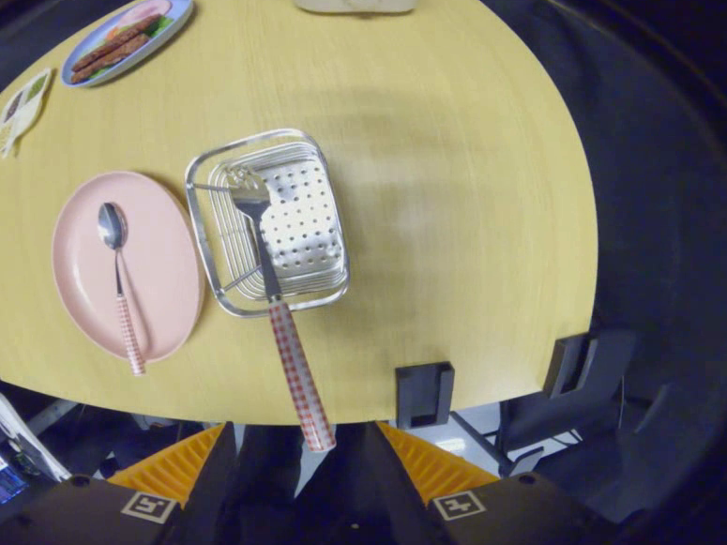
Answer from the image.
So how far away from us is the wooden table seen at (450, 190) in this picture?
Depth: 23.8 cm.
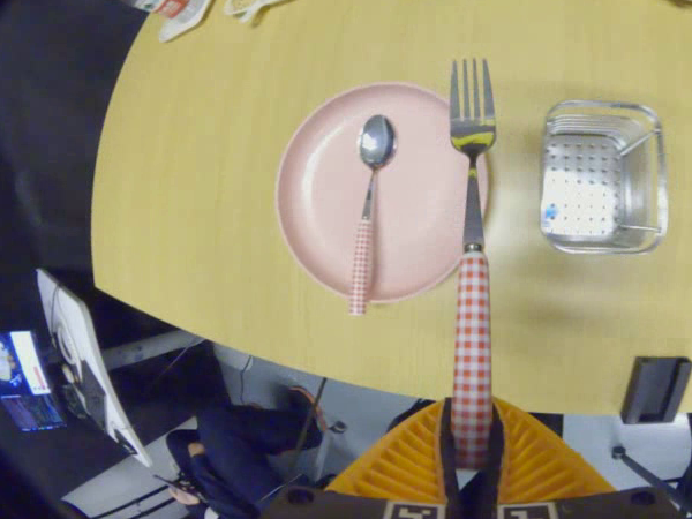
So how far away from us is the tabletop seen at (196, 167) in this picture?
Depth: 44.9 cm.
